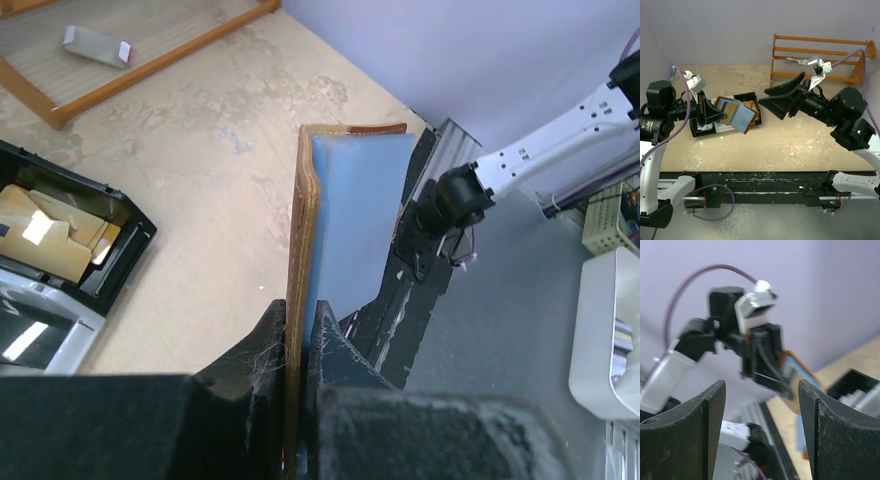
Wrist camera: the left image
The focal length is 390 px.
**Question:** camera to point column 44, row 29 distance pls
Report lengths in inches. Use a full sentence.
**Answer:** The camera is separated from point column 44, row 29 by 22 inches.

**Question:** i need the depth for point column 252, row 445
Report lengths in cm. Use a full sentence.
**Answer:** Point column 252, row 445 lies at roughly 5 centimetres from the camera.

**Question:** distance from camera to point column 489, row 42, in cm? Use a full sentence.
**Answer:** The distance between the lens and point column 489, row 42 is 71 centimetres.

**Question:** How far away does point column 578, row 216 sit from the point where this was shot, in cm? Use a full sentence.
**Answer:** Along the camera's viewing axis, point column 578, row 216 is 91 centimetres out.

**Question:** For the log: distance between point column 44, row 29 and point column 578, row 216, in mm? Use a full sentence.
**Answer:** The distance of point column 44, row 29 from point column 578, row 216 is about 1091 millimetres.

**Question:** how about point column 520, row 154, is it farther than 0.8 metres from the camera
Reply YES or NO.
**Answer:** NO

